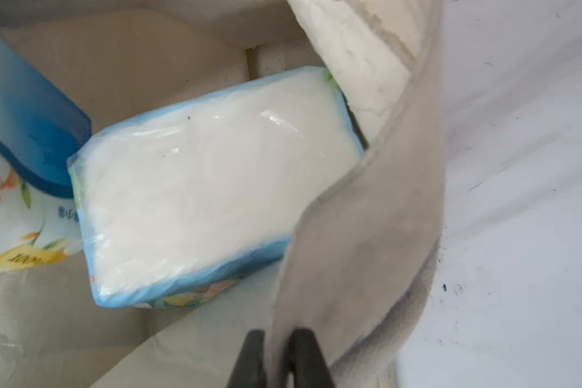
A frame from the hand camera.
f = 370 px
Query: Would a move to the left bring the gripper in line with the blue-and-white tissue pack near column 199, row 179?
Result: Yes.
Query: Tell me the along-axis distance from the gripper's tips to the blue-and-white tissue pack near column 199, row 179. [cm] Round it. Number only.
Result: 4
